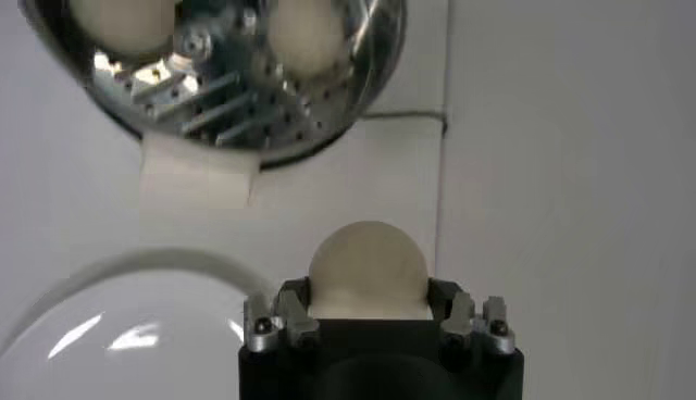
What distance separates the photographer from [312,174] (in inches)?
20.00

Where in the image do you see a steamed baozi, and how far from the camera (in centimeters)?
(369,271), 22.1 centimeters

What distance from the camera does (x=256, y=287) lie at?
18.28 inches

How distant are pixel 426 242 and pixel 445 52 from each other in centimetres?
32.5

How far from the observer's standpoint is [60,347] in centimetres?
38.1

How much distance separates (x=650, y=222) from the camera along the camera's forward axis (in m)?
0.711

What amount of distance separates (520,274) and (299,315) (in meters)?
0.534

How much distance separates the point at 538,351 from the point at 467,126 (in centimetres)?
38.8

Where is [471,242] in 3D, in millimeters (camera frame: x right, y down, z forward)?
(190, 62, 573)

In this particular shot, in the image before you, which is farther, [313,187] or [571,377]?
[571,377]

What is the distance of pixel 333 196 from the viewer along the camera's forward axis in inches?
20.22

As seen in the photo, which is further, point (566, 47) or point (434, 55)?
point (566, 47)

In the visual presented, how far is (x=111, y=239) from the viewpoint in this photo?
420 mm

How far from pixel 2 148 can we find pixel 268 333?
0.450m

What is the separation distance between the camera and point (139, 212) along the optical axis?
433mm

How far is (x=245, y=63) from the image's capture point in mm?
347

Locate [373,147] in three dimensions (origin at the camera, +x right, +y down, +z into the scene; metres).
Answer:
(0.032, -0.086, 0.542)

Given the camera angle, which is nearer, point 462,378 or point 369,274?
point 462,378
